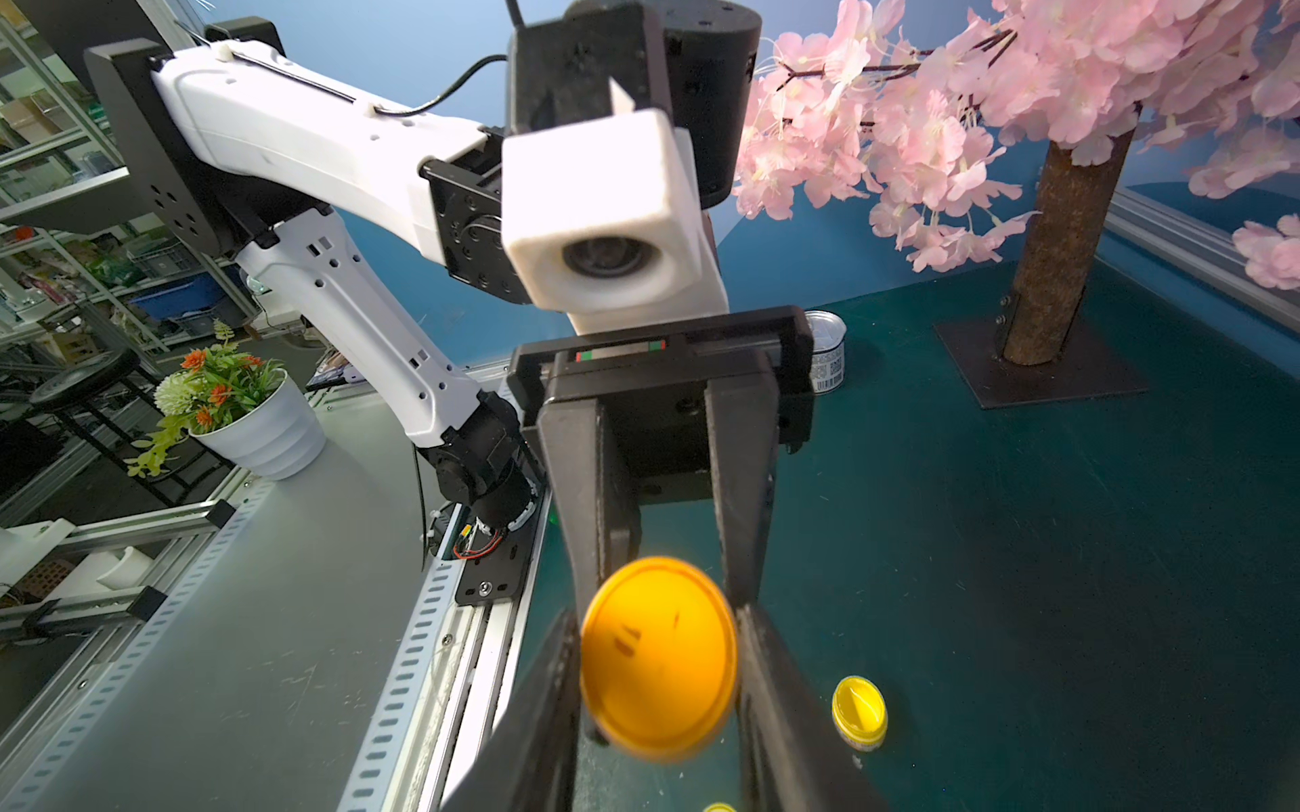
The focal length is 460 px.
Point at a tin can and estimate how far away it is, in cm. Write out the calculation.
Position in the image: (828, 325)
Edge pixels: (825, 311), (830, 391)
Apparent size = sqrt((830 - 825)**2 + (391 - 311)**2) = 80 px
True size ~ 9.2 cm
Depth = focal length * true size / apparent size = 460 * 9.2 / 80 = 52.9 cm
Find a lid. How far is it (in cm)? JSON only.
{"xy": [657, 627], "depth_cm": 8.9}
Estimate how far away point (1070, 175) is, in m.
0.39
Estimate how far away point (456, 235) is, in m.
0.24
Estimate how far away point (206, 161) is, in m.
0.28
